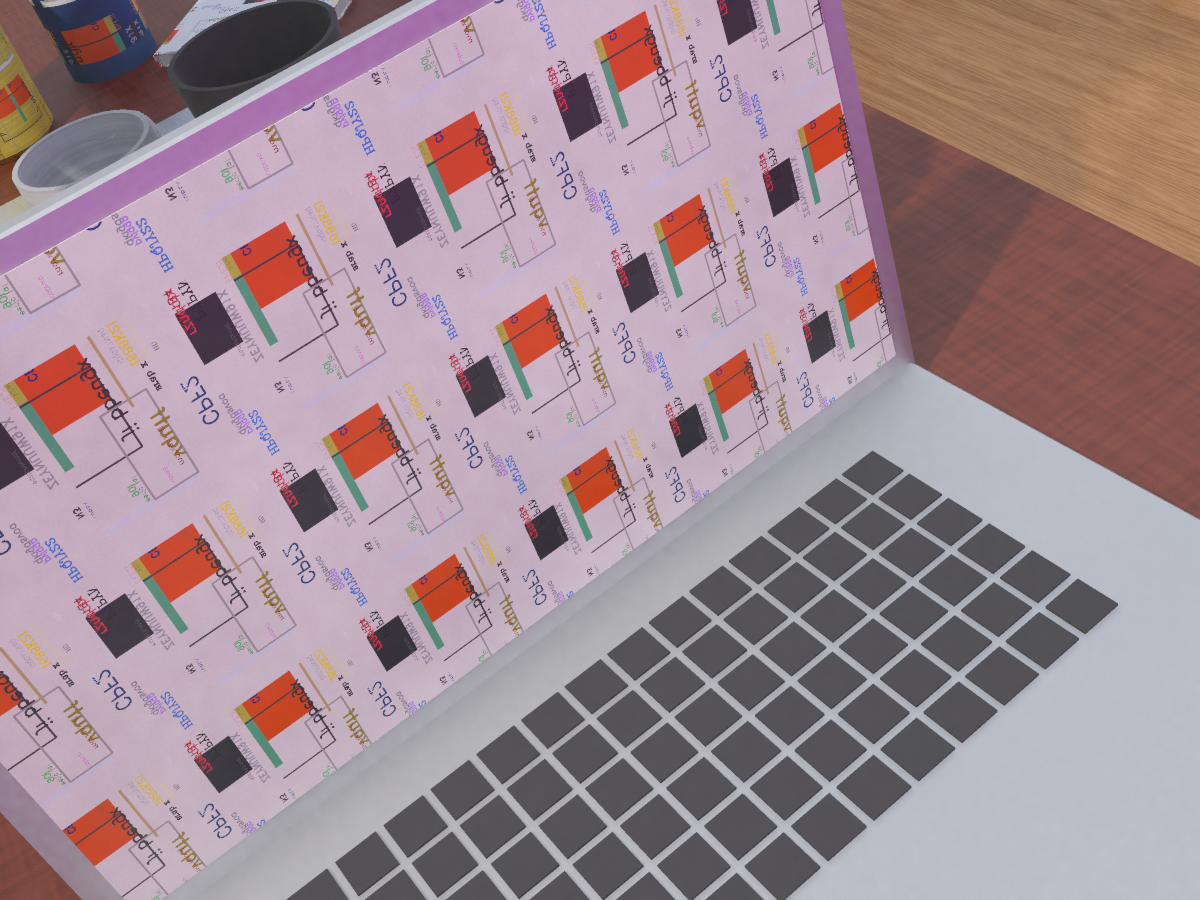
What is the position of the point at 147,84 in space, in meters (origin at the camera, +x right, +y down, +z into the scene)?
(-0.318, -0.257, 0.955)

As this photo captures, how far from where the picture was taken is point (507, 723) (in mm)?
467

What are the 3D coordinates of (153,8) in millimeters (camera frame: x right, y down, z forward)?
(-347, -343, 1056)

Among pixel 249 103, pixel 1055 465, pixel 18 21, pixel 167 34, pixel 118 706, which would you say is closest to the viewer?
pixel 249 103

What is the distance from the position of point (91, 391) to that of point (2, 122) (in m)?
0.62

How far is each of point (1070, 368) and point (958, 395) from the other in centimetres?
5.1

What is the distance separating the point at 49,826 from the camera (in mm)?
407

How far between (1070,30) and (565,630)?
1730 millimetres

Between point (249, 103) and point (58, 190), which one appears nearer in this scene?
point (249, 103)

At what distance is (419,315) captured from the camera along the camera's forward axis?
0.41 meters

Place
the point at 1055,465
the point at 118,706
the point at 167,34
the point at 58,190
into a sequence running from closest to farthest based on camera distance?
the point at 118,706
the point at 1055,465
the point at 58,190
the point at 167,34

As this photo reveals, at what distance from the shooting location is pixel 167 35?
1.01 meters

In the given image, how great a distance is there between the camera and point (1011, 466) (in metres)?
0.50

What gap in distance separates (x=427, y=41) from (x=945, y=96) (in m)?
1.64

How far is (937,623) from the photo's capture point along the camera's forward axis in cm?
45.4

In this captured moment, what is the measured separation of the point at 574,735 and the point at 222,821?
0.385 ft

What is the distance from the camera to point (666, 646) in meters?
0.47

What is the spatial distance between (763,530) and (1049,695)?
121mm

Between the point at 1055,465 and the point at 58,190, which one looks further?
the point at 58,190

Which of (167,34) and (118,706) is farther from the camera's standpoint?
(167,34)

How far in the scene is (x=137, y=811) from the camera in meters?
0.42

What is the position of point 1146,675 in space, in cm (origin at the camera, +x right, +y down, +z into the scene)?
(16.9, 7.0, 42.2)

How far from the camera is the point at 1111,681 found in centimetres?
42.3
